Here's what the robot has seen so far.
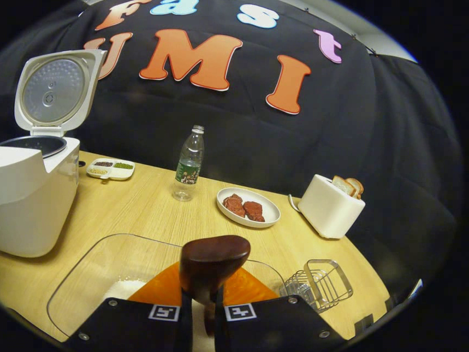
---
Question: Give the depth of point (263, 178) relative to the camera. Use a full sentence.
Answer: In this image, the depth of point (263, 178) is roughly 74.6 cm.

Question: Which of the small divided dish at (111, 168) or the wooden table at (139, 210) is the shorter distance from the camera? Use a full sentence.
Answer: Between the small divided dish at (111, 168) and the wooden table at (139, 210), the one closer to the camera is the wooden table.

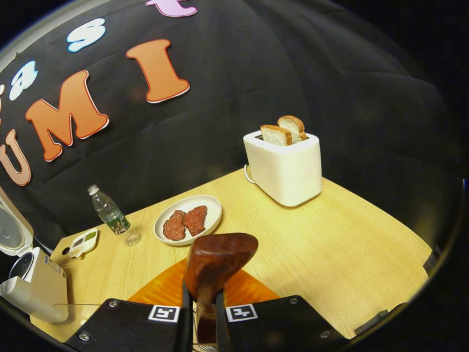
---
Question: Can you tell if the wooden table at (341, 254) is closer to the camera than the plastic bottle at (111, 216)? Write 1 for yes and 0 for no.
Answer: 1

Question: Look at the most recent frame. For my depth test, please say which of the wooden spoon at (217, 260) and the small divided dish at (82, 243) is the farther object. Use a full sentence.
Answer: As for the wooden spoon at (217, 260) and the small divided dish at (82, 243), the farther away is the small divided dish.

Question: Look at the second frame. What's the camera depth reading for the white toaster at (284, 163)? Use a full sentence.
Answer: From the lens, the white toaster at (284, 163) is about 33.3 cm away.

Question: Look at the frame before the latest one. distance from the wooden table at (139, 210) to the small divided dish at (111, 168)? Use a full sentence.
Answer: Between the wooden table at (139, 210) and the small divided dish at (111, 168), the distance is 26.0 cm.

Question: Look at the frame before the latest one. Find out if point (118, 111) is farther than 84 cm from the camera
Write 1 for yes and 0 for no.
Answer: 0

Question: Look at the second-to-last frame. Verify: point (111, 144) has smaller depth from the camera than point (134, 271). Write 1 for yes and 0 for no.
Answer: 0

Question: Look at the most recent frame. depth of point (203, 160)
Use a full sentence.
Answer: In camera coordinates, point (203, 160) has a depth of 64.2 cm.

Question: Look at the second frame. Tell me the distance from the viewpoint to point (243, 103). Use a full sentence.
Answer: Point (243, 103) is at a depth of 60.6 cm.

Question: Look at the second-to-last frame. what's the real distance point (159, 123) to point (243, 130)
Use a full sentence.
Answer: A string stretched from point (159, 123) to point (243, 130) would measure 32.4 cm.

